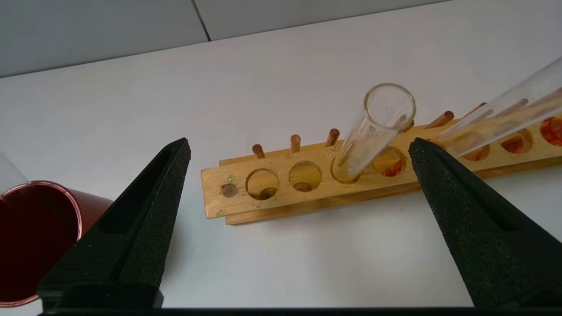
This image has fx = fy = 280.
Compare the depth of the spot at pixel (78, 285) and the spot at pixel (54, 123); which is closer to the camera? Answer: spot at pixel (78, 285)
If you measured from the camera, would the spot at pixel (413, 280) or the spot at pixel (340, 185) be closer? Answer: spot at pixel (340, 185)
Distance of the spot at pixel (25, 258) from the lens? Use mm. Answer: 226
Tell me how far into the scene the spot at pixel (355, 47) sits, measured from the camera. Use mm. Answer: 333
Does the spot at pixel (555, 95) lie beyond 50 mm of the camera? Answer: Yes.
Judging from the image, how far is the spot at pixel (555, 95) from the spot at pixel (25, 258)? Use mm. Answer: 347
